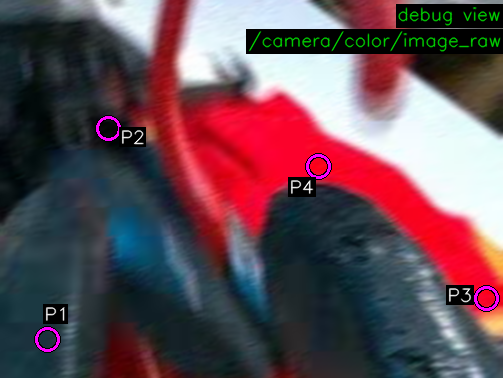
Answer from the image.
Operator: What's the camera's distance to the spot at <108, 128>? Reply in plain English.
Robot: That's 173 mm.
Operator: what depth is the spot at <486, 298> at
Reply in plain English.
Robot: 449 mm, roughly.
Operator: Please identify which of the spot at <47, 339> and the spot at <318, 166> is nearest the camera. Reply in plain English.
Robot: That's the spot at <47, 339>.
